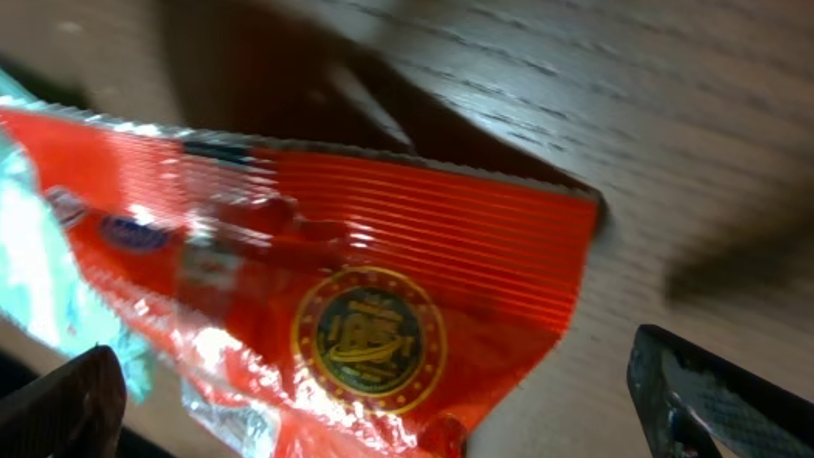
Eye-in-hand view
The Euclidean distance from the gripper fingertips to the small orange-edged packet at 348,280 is 0.02 m.
